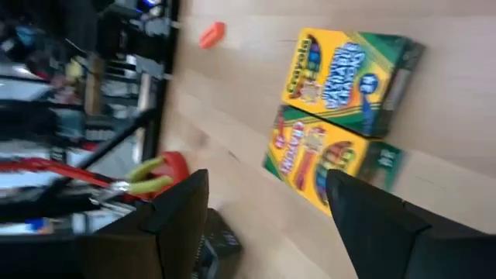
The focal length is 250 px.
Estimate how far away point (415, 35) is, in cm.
18.5
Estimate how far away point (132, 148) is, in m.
0.78
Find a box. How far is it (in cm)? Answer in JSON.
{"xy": [352, 66], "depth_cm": 19.5}
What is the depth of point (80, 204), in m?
0.55
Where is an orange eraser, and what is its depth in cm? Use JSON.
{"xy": [212, 35], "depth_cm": 39.5}
